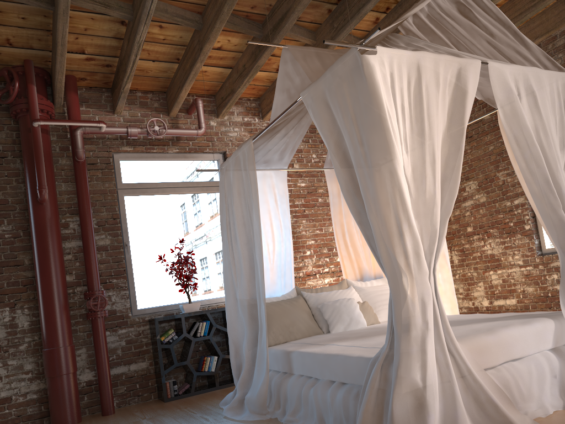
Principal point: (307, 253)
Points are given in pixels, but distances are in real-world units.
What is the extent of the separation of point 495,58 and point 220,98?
129 inches

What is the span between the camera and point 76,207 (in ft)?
16.3

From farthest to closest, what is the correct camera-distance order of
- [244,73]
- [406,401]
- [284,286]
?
1. [244,73]
2. [284,286]
3. [406,401]

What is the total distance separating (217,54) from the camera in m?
4.99

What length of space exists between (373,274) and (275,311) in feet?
4.36

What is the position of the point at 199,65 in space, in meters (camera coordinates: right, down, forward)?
(-1.03, -1.79, 4.62)

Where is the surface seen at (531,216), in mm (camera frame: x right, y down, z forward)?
(2617, -437, 5681)

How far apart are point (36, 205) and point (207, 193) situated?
6.03 feet

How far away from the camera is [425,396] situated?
228 centimetres

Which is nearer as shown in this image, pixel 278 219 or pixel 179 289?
pixel 278 219

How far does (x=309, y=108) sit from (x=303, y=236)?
3.32 metres

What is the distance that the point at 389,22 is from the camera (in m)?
4.78

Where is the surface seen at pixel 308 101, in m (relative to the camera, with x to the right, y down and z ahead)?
(0.01, -0.93, 2.95)

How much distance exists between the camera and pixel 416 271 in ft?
7.99

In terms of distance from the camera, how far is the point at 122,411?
4.74m

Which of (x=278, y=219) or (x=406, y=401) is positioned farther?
(x=278, y=219)

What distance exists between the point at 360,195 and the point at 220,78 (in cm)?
343

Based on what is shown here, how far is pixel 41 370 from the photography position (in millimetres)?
4644

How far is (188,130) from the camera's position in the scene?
207 inches

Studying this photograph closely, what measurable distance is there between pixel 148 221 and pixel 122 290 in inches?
32.0

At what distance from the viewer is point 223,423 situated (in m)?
3.70

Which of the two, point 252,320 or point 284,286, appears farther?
point 284,286

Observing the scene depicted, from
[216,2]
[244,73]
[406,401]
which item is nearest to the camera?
[406,401]
